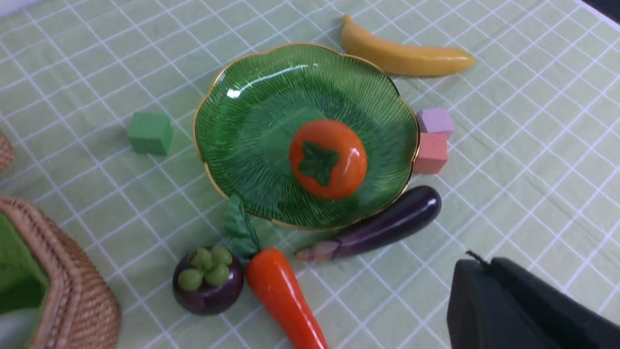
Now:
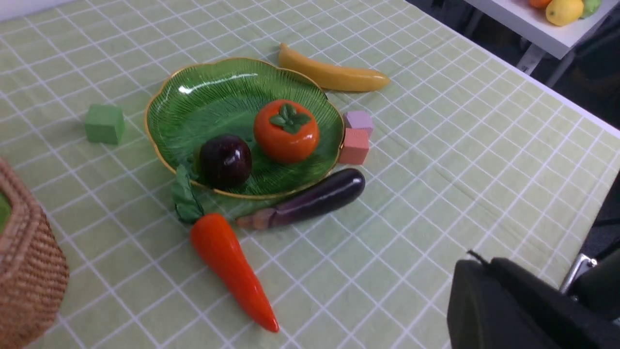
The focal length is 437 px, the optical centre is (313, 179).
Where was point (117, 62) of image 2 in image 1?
[161, 49]
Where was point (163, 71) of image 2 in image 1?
[212, 58]
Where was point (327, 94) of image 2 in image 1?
[397, 81]
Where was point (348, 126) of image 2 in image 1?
[422, 129]
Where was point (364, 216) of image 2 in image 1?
[439, 242]
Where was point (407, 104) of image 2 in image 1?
[494, 90]
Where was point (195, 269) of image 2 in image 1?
[252, 308]
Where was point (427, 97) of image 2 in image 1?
[520, 79]
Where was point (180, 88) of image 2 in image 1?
[230, 87]
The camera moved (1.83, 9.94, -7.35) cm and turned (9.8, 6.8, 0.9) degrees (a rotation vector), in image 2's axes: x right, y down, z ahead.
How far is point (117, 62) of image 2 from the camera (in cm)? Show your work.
Same point in image 1: (161, 49)
Lens distortion: small
Corrected for the turn = (161, 49) rotated by (-9.8, -6.8, -0.9) degrees = (105, 126)
Parallax in y = 126 - 62 = 64 px
Pixels from centre = 126 - 179 = -53 px
Depth = (focal length * move down - pixels from centre * move ahead) / parallax = (437 * 9.94 - (-53) * (-7.35)) / 64 = (4343.78 - 389.55) / 64 = 3954.23 / 64 = 61.8 cm
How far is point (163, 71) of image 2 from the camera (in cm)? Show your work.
Same point in image 1: (212, 58)
Lens distortion: small
Corrected for the turn = (212, 58) rotated by (-9.8, -6.8, -0.9) degrees = (158, 135)
Parallax in y = 135 - 71 = 64 px
Pixels from centre = 135 - 179 = -44 px
Depth = (focal length * move down - pixels from centre * move ahead) / parallax = (437 * 9.94 - (-44) * (-7.35)) / 64 = (4343.78 - 323.4) / 64 = 4020.38 / 64 = 62.8 cm
